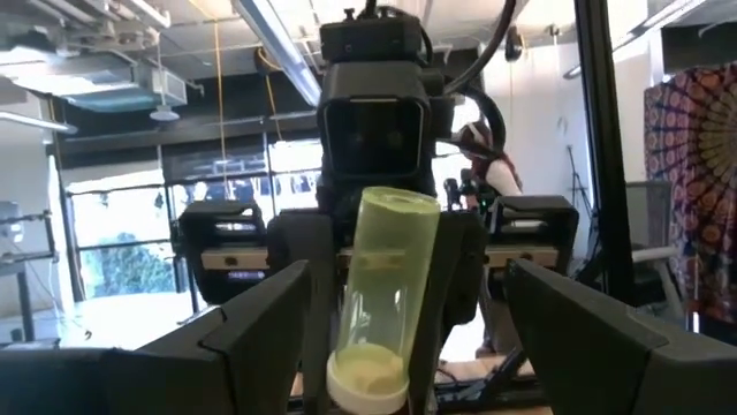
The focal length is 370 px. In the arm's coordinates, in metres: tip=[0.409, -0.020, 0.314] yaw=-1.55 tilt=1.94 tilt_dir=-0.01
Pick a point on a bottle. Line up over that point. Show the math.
Bottle: pixel (397, 212)
Spot straight below the gripper: (407, 278)
Offset right in the image: about -0.002 m
Offset up in the image: about -0.010 m, after correcting for the viewing angle (in raw pixels, the point is above the landing spot)
Image right, in the arm's axes = (cos(yaw), sin(yaw)) = (cos(-1.55), sin(-1.55)) = (0.021, -1.000)
Image up, in the arm's axes = (-sin(yaw), cos(yaw)) = (1.000, 0.021)
Move = offset right * image right + offset up * image up = -0.002 * (0.021, -1.000) + (-0.010) * (1.000, 0.021) = (-0.010, 0.002) m
Target = tip + move = (0.409, -0.020) + (-0.010, 0.002) = (0.399, -0.018) m
Distance to move = sqrt((-0.010)^2 + 0.002^2) = 0.010 m
Lined up to begin with (within 0.02 m)? 0.010 < 0.02, so yes
